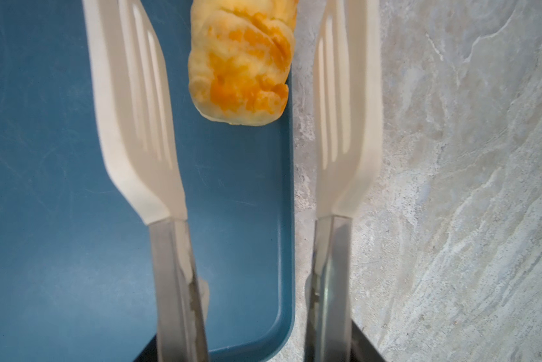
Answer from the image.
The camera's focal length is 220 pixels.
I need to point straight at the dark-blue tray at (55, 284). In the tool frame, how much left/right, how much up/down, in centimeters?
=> 12.8 centimeters to the left, 3.1 centimeters down
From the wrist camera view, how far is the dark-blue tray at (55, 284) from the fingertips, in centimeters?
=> 13.7 centimeters
